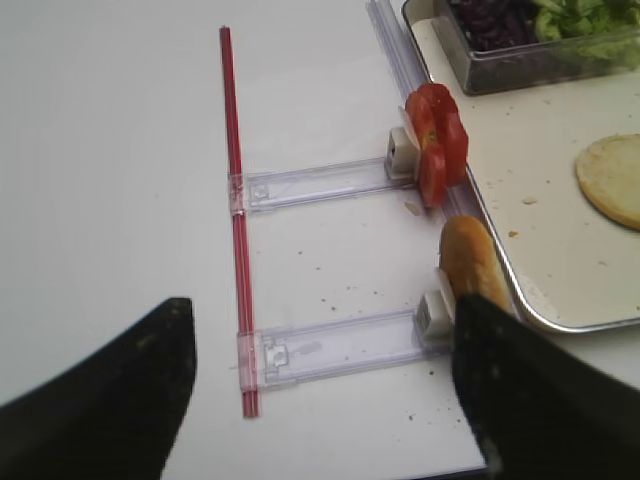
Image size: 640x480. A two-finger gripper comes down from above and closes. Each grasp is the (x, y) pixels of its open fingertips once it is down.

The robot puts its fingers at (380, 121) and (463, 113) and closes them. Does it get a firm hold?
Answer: Yes

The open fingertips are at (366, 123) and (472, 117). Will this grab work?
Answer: Yes

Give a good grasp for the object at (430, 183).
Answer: [[367, 149], [475, 124]]

